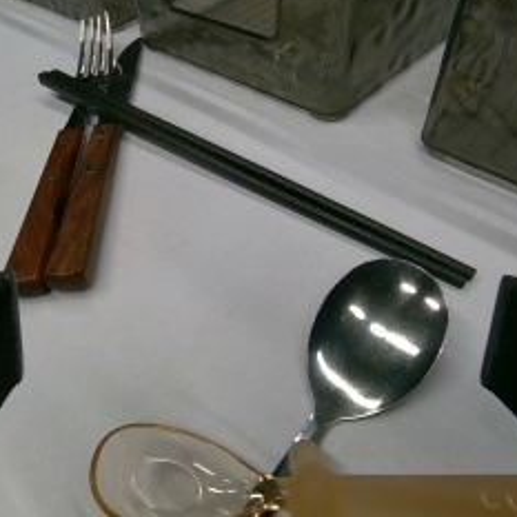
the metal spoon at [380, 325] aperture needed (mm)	35
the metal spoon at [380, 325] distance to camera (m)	0.142
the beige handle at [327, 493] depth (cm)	11.5
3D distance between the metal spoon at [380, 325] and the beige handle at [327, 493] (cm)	5.0
